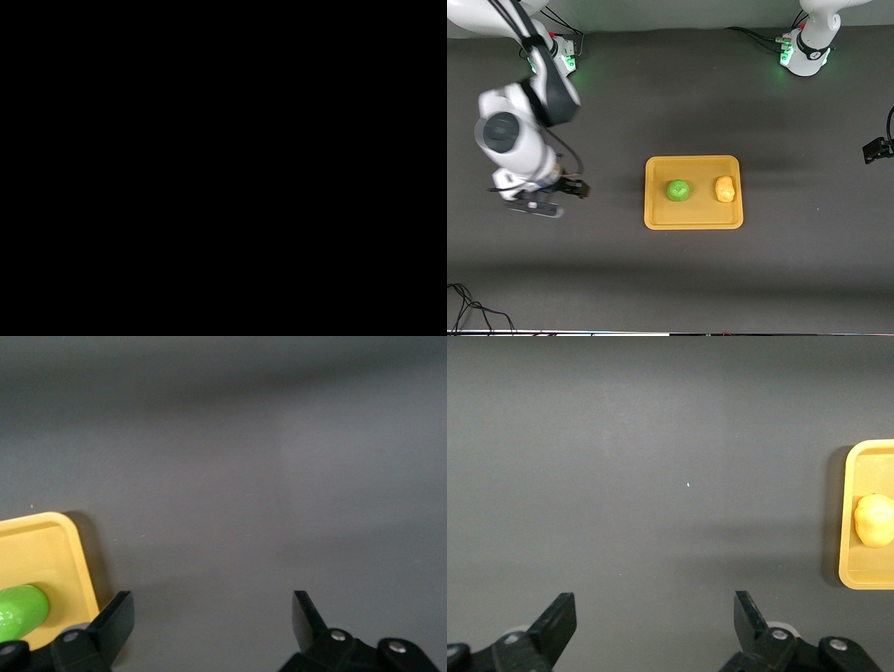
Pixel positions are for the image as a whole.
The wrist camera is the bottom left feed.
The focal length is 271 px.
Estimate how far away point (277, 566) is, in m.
0.439
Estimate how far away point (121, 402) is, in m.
0.398
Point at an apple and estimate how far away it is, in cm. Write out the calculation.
Location: (21, 611)
Edges: (25, 584), (25, 636)
Size in the image = 636 − 584 = 52 px
True size ≈ 7.4 cm
Distance from the camera = focal length × true size ÷ size in the image = 271 × 7.4 ÷ 52 = 38.6 cm
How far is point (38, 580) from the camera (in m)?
0.418
